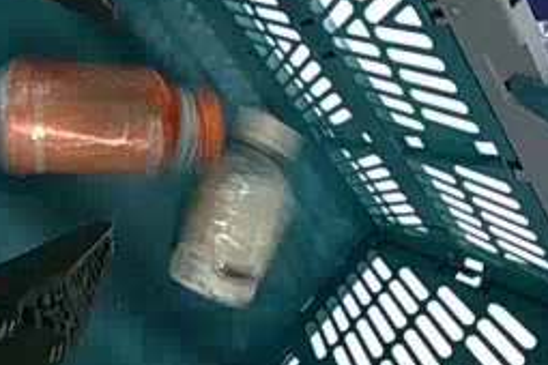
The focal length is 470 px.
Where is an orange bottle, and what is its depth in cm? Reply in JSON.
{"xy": [84, 119], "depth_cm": 24.9}
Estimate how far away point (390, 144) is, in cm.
31.2
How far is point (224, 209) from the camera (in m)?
0.33
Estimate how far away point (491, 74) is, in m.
0.20
